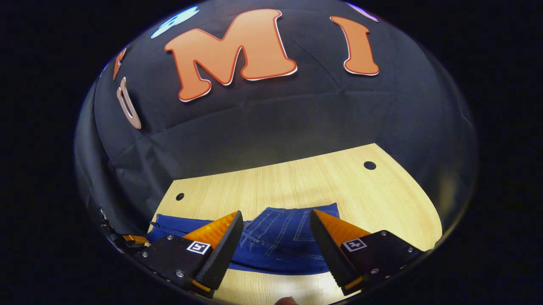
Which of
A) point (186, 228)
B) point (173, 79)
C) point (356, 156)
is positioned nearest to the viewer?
point (173, 79)

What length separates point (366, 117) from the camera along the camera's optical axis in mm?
443

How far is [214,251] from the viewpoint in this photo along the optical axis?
0.216ft

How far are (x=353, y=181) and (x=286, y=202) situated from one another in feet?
0.822

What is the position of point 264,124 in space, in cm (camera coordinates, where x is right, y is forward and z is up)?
(-3.0, 44.0, 12.1)

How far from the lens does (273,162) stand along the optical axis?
0.585 m

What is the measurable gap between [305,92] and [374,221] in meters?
0.485

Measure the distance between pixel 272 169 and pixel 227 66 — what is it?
18.58 inches

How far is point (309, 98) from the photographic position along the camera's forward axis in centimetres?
38.1

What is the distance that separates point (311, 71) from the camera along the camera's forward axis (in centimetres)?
31.2

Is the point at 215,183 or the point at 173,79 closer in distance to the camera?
the point at 173,79

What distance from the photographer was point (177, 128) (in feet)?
1.308

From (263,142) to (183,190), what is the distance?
49.0 centimetres

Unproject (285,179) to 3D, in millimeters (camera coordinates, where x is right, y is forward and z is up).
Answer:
(47, 506, -102)

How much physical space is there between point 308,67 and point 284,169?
1.439 ft

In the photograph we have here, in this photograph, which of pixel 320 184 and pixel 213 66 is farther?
pixel 320 184

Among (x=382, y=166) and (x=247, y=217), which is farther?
(x=382, y=166)

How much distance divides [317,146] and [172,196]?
74.7cm

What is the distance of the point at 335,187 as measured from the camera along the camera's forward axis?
1.364 feet

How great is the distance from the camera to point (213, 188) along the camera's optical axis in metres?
0.539

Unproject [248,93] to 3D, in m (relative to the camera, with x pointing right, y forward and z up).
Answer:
(-0.072, 0.353, 0.209)

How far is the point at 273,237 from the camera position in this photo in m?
0.283

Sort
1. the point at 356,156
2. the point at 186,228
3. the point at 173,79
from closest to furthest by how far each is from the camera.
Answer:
the point at 173,79 → the point at 186,228 → the point at 356,156
